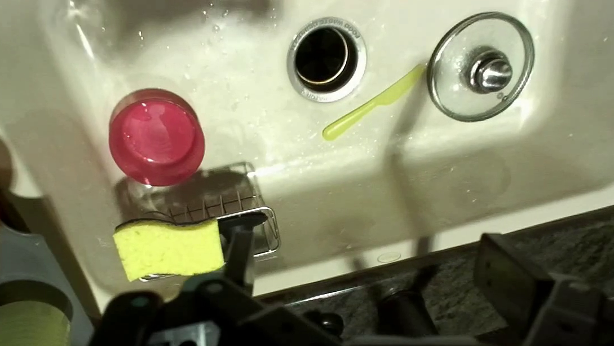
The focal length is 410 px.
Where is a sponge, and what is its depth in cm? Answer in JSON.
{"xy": [162, 247], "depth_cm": 47.6}
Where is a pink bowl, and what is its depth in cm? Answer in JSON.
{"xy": [155, 128], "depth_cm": 56.6}
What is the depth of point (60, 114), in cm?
48.1
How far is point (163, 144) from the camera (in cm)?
58.0
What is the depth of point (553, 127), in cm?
65.1
